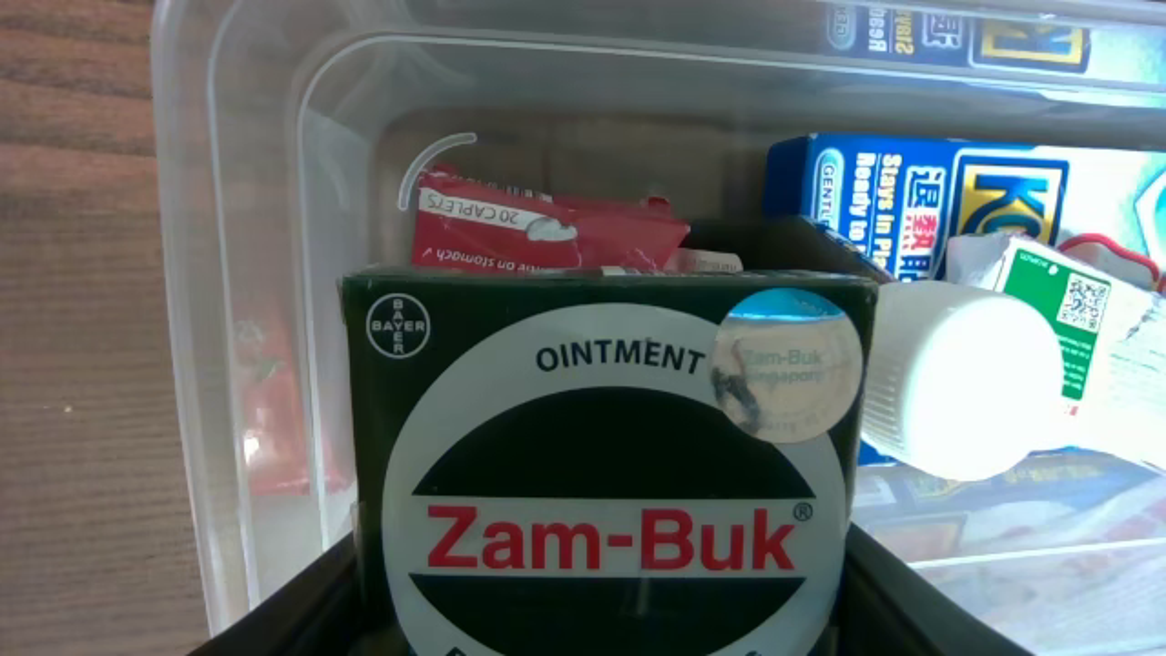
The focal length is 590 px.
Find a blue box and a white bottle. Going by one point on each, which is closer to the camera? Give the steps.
Blue box: pixel (986, 192), depth ≈ 16.9 cm
White bottle: pixel (957, 381), depth ≈ 8.7 cm
Depths: 8.7 < 16.9
Answer: white bottle
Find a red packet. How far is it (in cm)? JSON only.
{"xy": [545, 223], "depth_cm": 14.4}
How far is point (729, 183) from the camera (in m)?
0.191
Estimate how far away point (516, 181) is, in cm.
18.0
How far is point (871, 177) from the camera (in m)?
0.162
